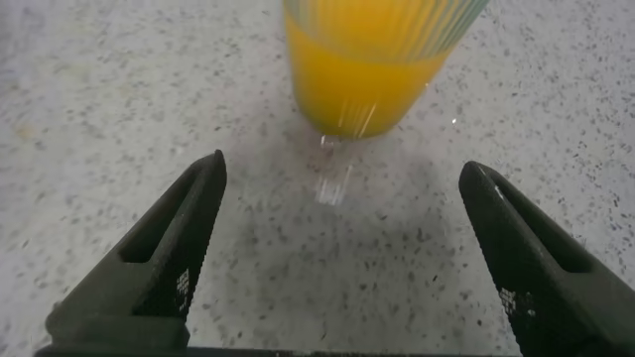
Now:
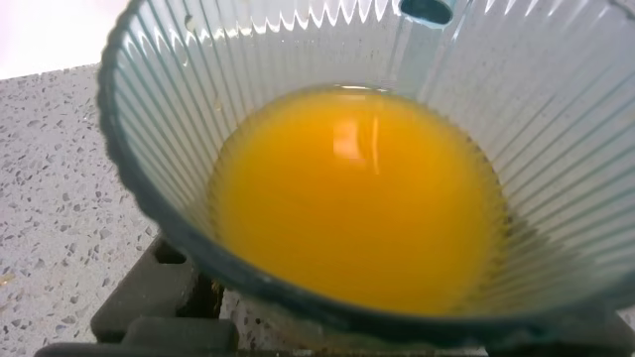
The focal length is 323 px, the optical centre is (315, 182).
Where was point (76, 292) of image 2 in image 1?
[177, 69]
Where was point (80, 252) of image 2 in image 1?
[176, 47]
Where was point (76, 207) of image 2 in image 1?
[169, 19]
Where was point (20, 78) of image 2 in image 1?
out of view
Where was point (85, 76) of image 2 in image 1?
out of view
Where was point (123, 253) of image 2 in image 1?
[205, 50]
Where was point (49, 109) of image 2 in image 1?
out of view
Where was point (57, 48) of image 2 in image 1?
out of view
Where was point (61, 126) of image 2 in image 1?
out of view
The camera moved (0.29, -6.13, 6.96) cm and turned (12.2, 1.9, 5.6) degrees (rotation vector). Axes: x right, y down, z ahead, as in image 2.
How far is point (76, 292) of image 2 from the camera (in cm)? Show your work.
Same point in image 1: (177, 69)
Lens distortion: small
With the camera's turn undone = (177, 69) rotated by (-12.2, -1.9, -5.6) degrees = (164, 154)
Disparity in y = 154 − 292 = -138 px
Pixels from centre = 154 − 182 = -28 px
Depth = (focal length × move down − pixels from centre × move ahead) ÷ disparity = (323 × (-6.13) − (-28) × 6.96) ÷ (-138) = (-1979.99 − (-194.88)) ÷ (-138) = -1785.11 ÷ (-138) = 12.9 cm
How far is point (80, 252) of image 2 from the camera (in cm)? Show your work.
Same point in image 1: (176, 47)
Lens distortion: small
With the camera's turn undone = (176, 47) rotated by (-12.2, -1.9, -5.6) degrees = (163, 134)
Disparity in y = 134 − 252 = -118 px
Pixels from centre = 134 − 182 = -48 px
Depth = (focal length × move down − pixels from centre × move ahead) ÷ disparity = (323 × (-6.13) − (-48) × 6.96) ÷ (-118) = (-1979.99 − (-334.08)) ÷ (-118) = -1645.91 ÷ (-118) = 13.9 cm
